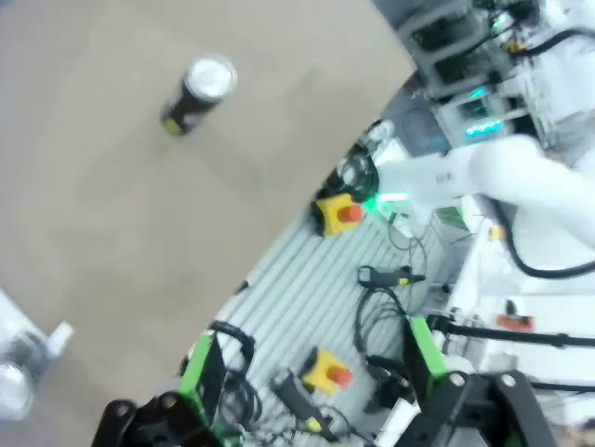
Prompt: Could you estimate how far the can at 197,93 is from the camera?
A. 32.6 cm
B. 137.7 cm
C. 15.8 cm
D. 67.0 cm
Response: A.

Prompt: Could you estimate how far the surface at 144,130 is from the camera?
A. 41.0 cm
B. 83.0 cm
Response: A.

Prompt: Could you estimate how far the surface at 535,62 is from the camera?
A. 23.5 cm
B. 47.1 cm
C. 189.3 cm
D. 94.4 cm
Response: C.

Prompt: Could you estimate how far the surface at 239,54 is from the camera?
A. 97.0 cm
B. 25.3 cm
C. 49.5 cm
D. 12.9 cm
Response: C.

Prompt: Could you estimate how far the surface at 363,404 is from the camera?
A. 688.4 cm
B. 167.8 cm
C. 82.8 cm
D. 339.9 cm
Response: C.

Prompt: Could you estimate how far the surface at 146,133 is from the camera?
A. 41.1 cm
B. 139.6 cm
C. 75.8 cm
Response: A.

